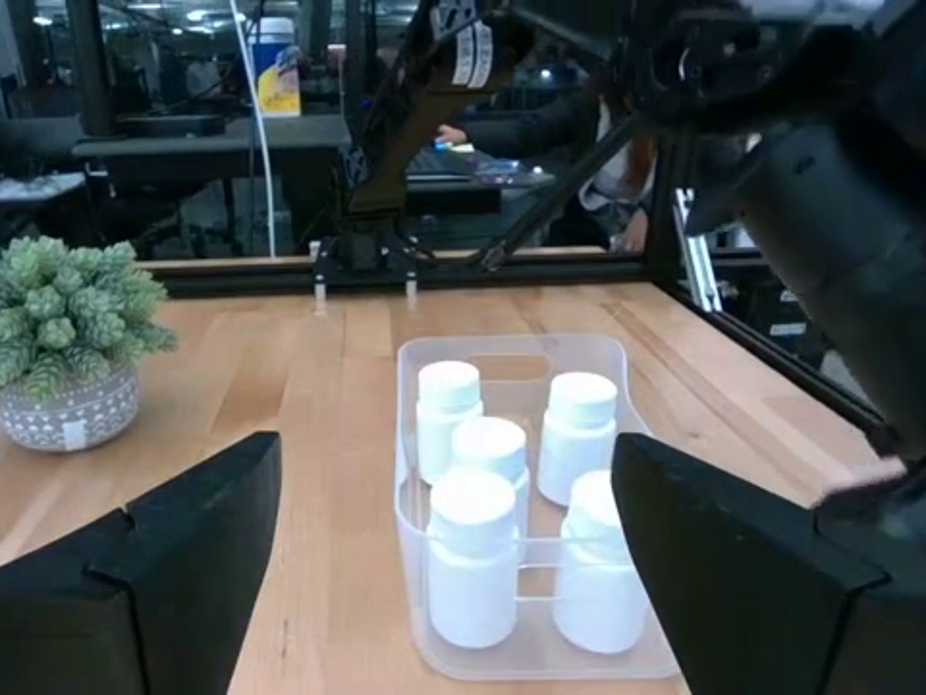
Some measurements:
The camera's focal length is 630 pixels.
Euclidean distance, fingertips → the cap at pixel (579, 392)? Approx. 26.2 cm
Checking: how far is the green spiky plant at pixel (49, 305) from my camera right now? Approx. 38.2 cm
Say whether the green spiky plant at pixel (49, 305) is left of the gripper. Yes
